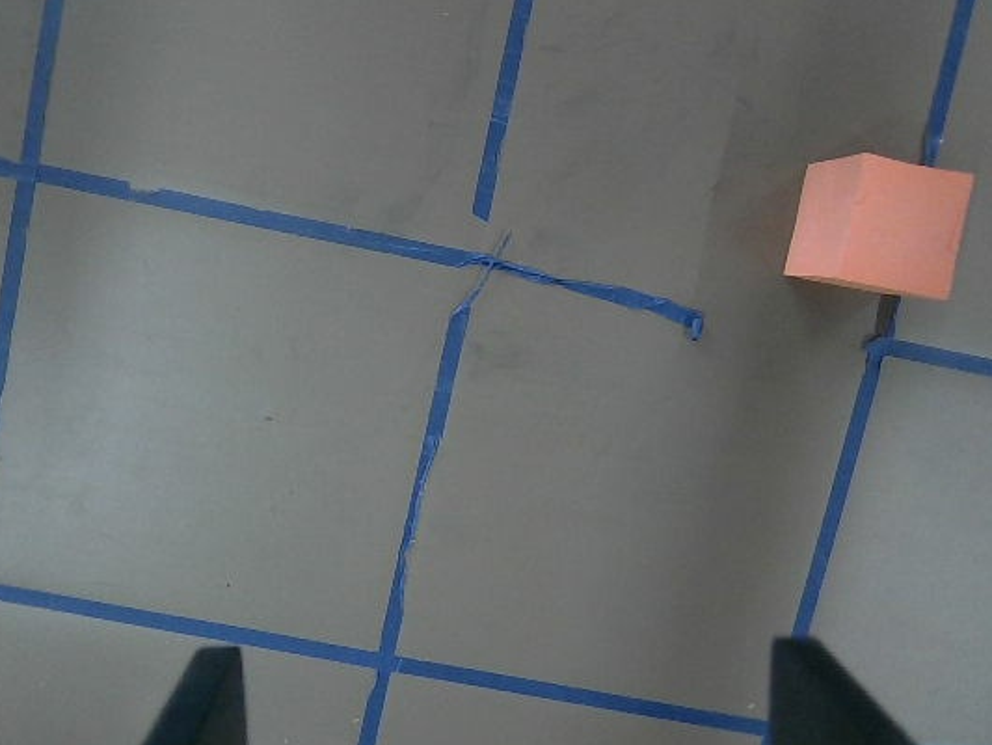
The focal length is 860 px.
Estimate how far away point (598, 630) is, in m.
0.505
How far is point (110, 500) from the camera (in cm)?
48.7
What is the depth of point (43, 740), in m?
0.500
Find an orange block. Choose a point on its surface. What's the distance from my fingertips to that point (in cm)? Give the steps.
Where the fingertips would meet: at (501, 663), depth ≈ 16.0 cm
Orange block: at (877, 228), depth ≈ 42.5 cm
Forward = object depth - fingertip depth = 42.5 - 16.0 = 26.5 cm
Right of the fingertips ≈ 20.5 cm
Down from the fingertips ≈ -11.9 cm
Total distance = √(forward² + right² + down²) = √(26.5² + 20.5² + (-11.9)²) = 35.6 cm
